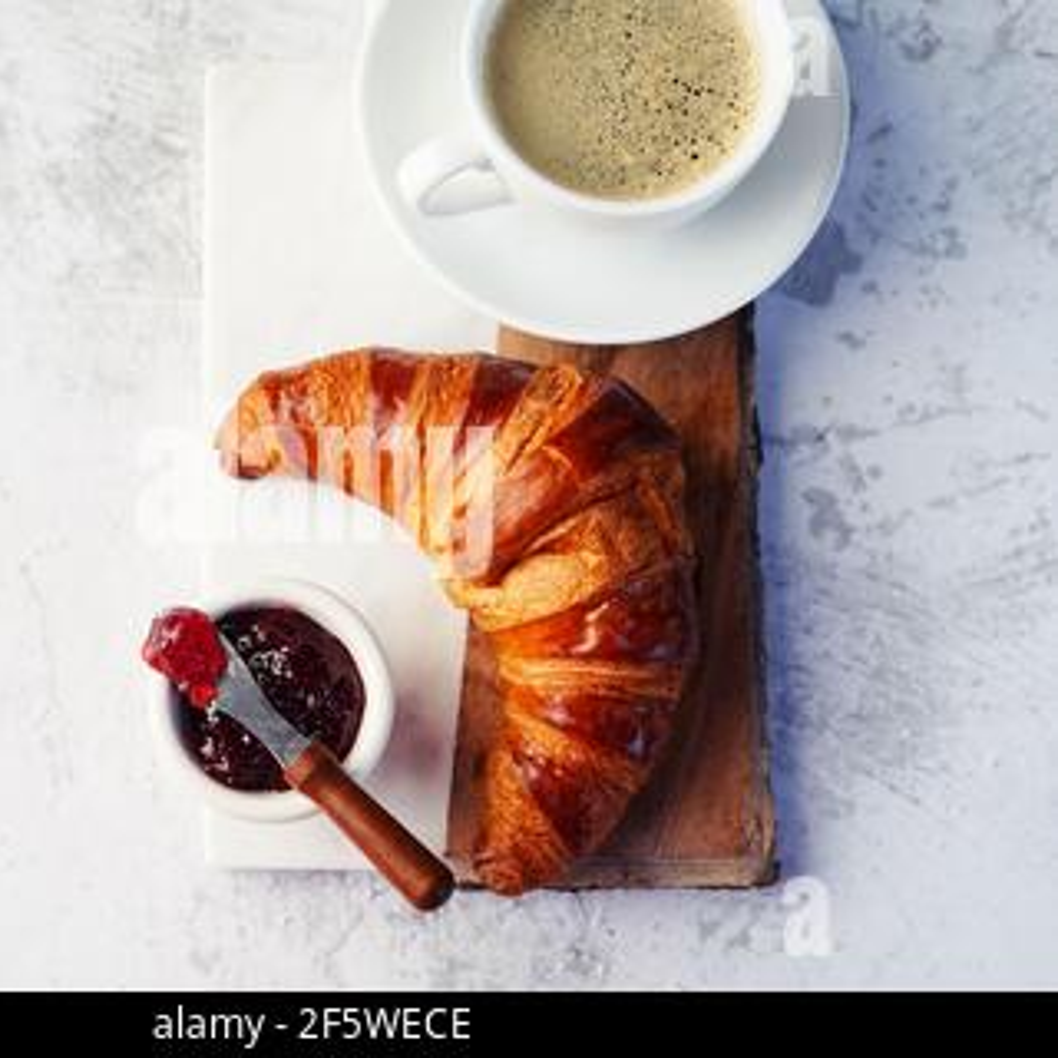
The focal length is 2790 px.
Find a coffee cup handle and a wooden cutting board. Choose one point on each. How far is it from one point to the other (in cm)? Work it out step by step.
Coffee cup handle: pixel (451, 176), depth: about 81.0 cm
Wooden cutting board: pixel (729, 676), depth: about 86.7 cm
Offset in the image plane: about 17.2 cm
Depth offset = 86.7 - 81.0 = 5.7 cm
Distance = sqrt(offset in the image plane^2 + depth offset^2) = sqrt(17.2^2 + 5.7^2) = 18.1 cm
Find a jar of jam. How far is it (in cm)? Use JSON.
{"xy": [292, 682], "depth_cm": 84.1}
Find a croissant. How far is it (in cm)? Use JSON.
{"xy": [517, 563], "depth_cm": 82.8}
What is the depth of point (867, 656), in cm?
89.2
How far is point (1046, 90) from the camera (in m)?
0.901
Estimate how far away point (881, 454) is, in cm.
89.6
